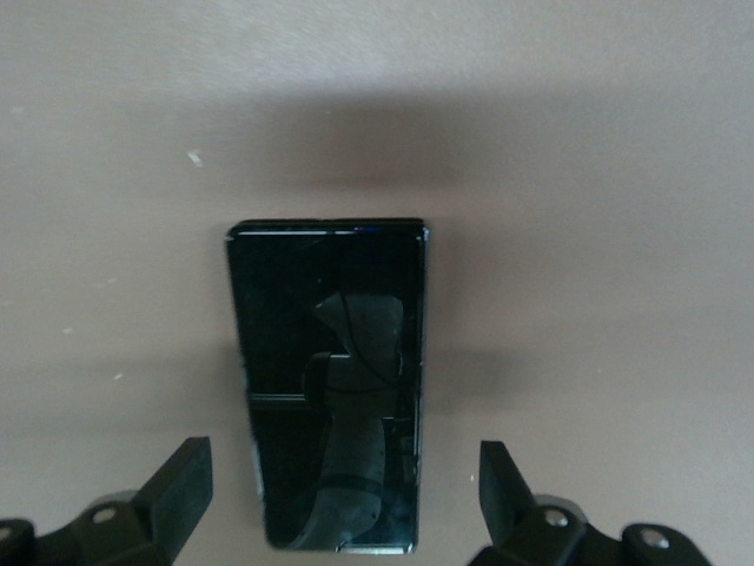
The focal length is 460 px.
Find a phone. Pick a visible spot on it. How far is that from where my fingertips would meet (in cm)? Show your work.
Where the fingertips would meet: pixel (349, 451), depth ≈ 16.4 cm
Phone: pixel (328, 291), depth ≈ 16.0 cm
Forward = object depth - fingertip depth = 16.0 - 16.4 = -0.4 cm
Right of the fingertips ≈ -0.7 cm
Down from the fingertips ≈ -5.7 cm
Total distance = √(forward² + right² + down²) = √((-0.4)² + (-0.7)² + (-5.7)²) = 5.8 cm
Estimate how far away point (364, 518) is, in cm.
20.0
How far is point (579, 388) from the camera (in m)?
0.194
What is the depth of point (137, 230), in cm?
16.6
